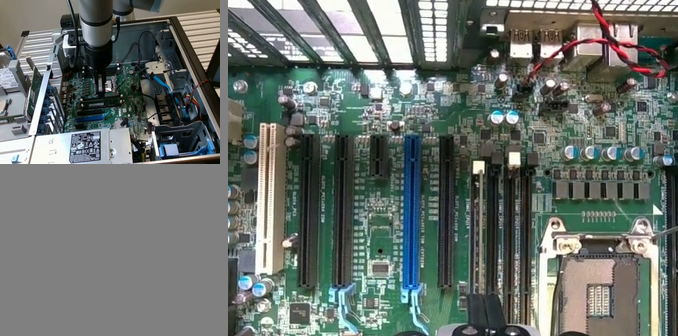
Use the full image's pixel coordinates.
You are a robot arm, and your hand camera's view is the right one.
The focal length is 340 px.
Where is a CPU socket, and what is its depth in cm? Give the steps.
Pixel: (600, 288)
Opposite edges: (538, 288), (658, 288)
Size in the image = 658 - 538 = 120 px
Actual size ~ 7.7 cm
Distance from the camera = focal length * actual size / size in the image = 340 * 7.7 / 120 = 21.8 cm
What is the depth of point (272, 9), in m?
0.14
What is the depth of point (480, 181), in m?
0.21
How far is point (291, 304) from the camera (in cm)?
20.1
